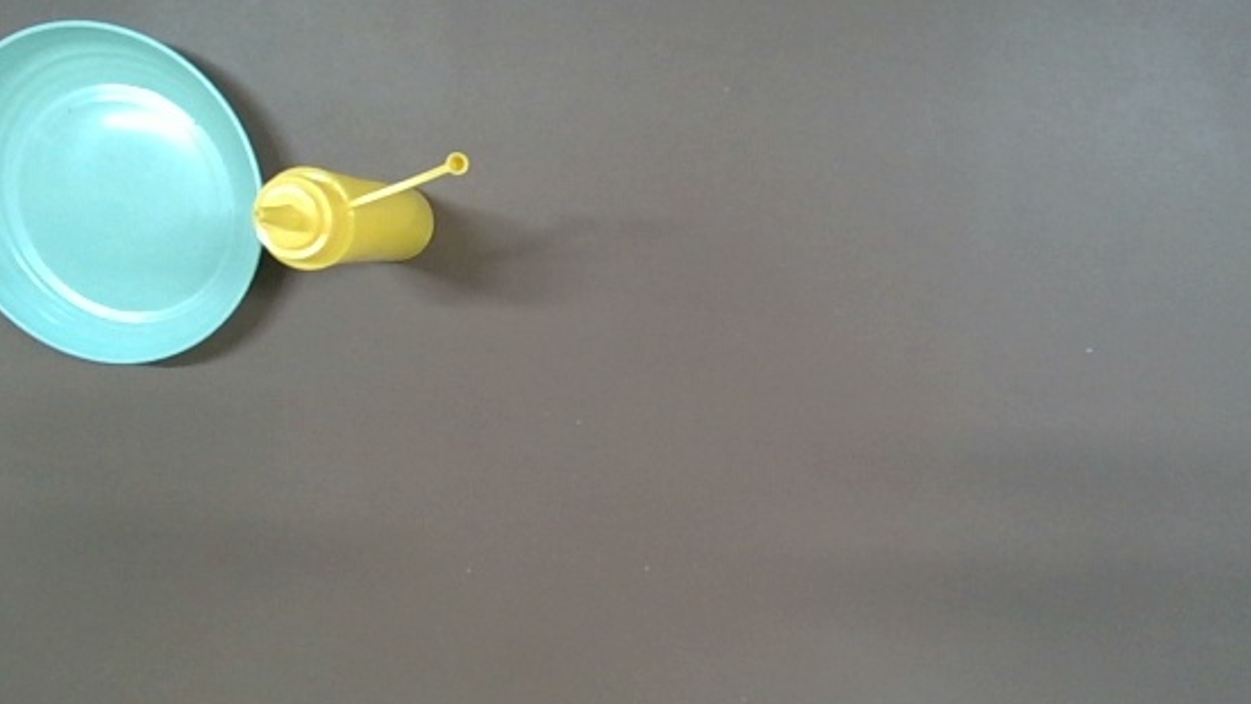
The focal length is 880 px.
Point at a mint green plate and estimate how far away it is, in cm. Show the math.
Pixel: (96, 189)
Edge pixels: (97, 23), (97, 359)
Apparent size = 359 - 23 = 336 px
True size ≈ 19.8 cm
Depth = focal length * true size / apparent size = 880 * 19.8 / 336 = 51.9 cm
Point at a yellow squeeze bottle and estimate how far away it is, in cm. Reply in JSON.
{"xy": [348, 221], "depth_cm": 42.0}
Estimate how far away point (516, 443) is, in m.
0.576
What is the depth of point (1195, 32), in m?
0.505
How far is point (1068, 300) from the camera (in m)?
0.544
